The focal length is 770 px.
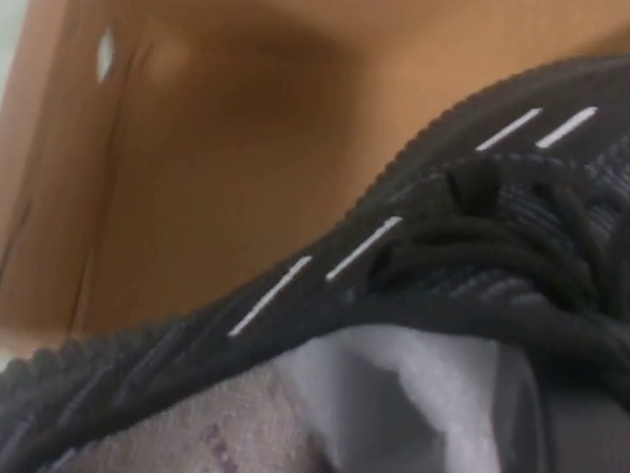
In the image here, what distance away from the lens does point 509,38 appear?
16.43 inches

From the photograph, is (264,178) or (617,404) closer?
(617,404)

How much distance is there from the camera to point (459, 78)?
0.454m

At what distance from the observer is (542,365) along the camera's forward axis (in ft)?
0.322

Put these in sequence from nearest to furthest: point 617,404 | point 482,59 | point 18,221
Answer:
point 617,404
point 18,221
point 482,59

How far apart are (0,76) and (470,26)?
0.951 ft

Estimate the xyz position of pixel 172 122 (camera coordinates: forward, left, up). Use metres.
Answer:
(0.453, 0.085, 0.068)

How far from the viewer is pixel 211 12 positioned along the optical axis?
432 mm

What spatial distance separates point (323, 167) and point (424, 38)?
8.9cm

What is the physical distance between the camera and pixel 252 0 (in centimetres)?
41.7

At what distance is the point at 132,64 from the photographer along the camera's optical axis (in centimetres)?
45.8

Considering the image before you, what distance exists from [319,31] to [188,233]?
136 mm

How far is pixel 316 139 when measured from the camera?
44.6 centimetres

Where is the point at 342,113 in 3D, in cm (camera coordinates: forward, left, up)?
(45.1, -1.6, 7.2)

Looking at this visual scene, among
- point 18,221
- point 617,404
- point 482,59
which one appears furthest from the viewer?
point 482,59

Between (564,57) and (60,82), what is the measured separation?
0.264 meters

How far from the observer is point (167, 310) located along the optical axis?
1.364ft

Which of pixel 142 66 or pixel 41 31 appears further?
pixel 142 66

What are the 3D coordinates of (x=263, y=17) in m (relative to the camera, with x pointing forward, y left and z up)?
(0.430, 0.029, 0.123)

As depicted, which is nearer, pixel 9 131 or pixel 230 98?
pixel 9 131

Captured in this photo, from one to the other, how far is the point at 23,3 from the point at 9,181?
23.8 centimetres

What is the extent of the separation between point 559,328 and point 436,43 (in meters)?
0.343

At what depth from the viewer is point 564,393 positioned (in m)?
0.089
